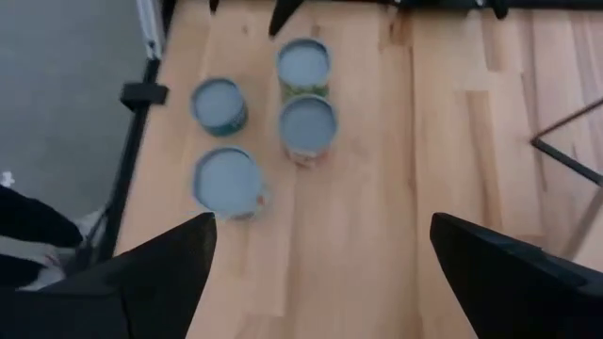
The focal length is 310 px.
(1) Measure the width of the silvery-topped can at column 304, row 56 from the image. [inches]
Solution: Probably around 2.3 inches.
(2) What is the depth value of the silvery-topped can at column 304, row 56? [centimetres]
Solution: That's 34.4 centimetres.
